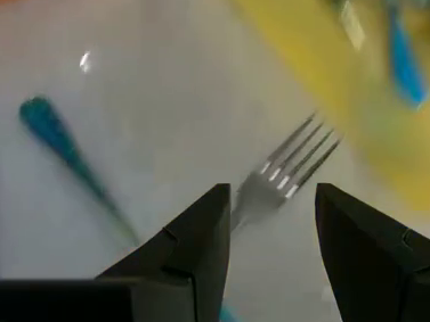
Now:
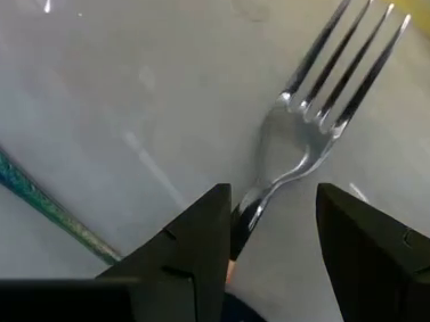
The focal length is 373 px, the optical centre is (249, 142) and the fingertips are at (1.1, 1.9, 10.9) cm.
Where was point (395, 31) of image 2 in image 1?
[335, 143]
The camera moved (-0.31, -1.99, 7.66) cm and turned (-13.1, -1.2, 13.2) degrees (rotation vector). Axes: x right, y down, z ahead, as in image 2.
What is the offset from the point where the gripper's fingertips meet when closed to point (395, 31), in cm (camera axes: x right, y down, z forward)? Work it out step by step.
In image 1: (335, 143)
Lens distortion: small
With the camera's turn undone = (335, 143) rotated by (13.1, 1.2, -13.2) degrees = (334, 35)
Shift in x = 334 - 395 = -61 px
Pixels from centre = 334 - 249 = 85 px
Depth = (focal length · move right - pixels from centre · move ahead) / shift = (373 · (-0.31) - 85 · 7.66) / (-61) = (-115.63 - 651.1) / (-61) = -766.73 / (-61) = 12.6 cm
Right of the camera = (x - centre x) · depth / focal length = (395 - 249) · 12.6 / 373 = 4.9 cm
Down from the camera = (y - centre y) · depth / focal length = (31 - 142) · 12.6 / 373 = -3.7 cm
Offset = (right, down, depth) - fingertips = (4.9, -3.7, 12.6) - (1.1, 1.9, 10.9) = (3.8, -5.6, 1.7) cm
Would closing now pinch that exact spot? no
